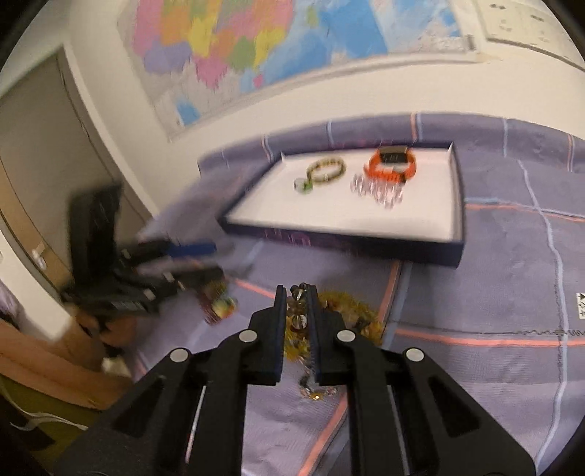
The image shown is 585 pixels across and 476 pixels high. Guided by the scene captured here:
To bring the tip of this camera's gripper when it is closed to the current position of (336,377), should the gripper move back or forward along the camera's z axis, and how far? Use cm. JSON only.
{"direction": "back", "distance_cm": 6.8}

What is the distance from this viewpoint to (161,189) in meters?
1.096

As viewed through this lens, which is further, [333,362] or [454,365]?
[454,365]

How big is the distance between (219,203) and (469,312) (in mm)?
414

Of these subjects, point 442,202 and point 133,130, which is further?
point 133,130

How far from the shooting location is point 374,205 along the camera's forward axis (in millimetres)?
246

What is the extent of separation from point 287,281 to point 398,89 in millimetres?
358

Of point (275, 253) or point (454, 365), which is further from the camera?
point (275, 253)

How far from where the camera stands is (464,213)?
14.9cm

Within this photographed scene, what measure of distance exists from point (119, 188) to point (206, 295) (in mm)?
157

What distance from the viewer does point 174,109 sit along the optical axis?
1.914ft

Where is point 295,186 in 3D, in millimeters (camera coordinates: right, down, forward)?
(2, -77, 343)

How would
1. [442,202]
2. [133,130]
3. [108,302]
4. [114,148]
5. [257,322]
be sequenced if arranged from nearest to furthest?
[257,322]
[108,302]
[442,202]
[133,130]
[114,148]

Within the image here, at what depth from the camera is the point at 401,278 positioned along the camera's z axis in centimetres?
17.1

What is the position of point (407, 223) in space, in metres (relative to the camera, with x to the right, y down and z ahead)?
(0.114, -0.013, 0.208)

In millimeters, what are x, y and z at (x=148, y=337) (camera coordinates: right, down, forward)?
(-189, 131, 224)

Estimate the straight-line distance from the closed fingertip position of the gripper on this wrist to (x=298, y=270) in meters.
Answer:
0.094

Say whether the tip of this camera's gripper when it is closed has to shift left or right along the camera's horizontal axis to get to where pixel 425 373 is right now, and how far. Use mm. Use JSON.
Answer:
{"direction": "right", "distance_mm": 38}

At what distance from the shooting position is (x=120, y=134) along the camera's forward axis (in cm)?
90.6

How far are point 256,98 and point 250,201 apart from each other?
276 mm

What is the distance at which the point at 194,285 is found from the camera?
0.180 meters

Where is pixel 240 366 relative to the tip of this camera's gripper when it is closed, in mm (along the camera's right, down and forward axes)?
(-18, 4, -70)

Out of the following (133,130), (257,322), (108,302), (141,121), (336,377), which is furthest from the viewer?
(133,130)

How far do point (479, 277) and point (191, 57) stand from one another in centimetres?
71.0

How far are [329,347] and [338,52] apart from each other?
0.427 metres

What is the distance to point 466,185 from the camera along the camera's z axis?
0.680ft

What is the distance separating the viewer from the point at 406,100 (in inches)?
11.92
